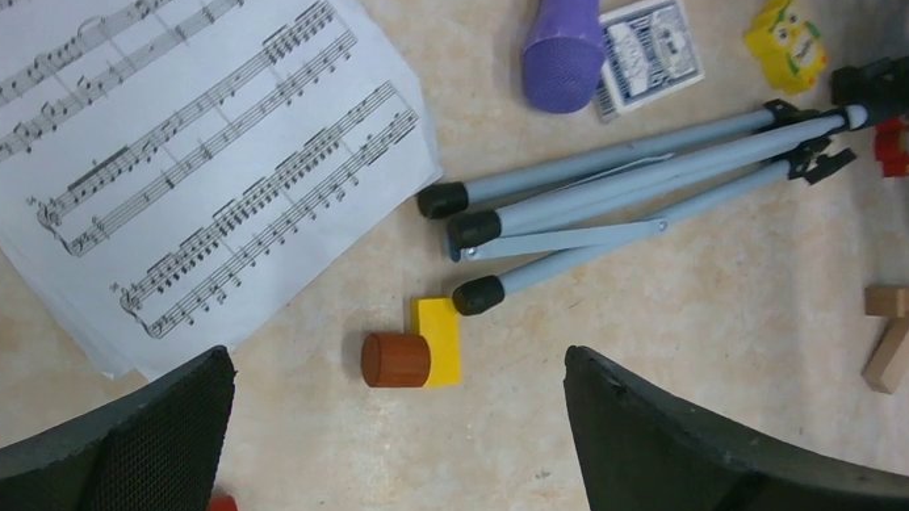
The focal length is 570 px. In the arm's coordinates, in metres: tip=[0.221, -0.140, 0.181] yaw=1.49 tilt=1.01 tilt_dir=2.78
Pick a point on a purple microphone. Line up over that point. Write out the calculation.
Purple microphone: at (565, 38)
Going straight down, the gripper lands at: (272, 347)
Gap right in the picture ≈ 0.150 m
Gap up in the picture ≈ 0.176 m
Picture right, in the arm's axes = (cos(yaw), sin(yaw)) = (cos(1.49), sin(1.49)) = (0.081, 0.997)
Picture up, in the arm's axes = (-sin(yaw), cos(yaw)) = (-0.997, 0.081)
Move = gap right × picture right + gap up × picture up = 0.150 × (0.081, 0.997) + 0.176 × (-0.997, 0.081) = (-0.163, 0.164) m
Target = tip + move = (0.221, -0.140) + (-0.163, 0.164) = (0.058, 0.024) m
Distance to move = √((-0.163)² + 0.164²) = 0.231 m
Lined up to begin with (within 0.02 m)? 0.231 ≥ 0.02, so no
